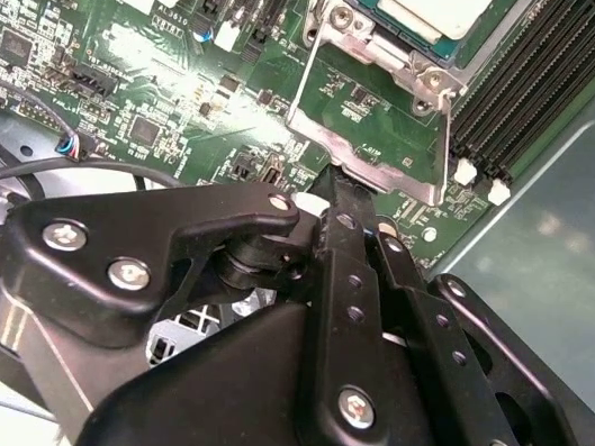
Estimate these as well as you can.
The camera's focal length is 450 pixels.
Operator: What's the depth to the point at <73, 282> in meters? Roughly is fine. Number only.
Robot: 0.06
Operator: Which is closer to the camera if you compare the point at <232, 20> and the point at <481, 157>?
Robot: point at <232, 20>
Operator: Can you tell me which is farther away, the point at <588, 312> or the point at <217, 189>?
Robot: point at <588, 312>
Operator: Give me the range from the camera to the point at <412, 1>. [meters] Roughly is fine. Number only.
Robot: 0.16
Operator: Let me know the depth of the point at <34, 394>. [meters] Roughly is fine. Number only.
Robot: 0.08
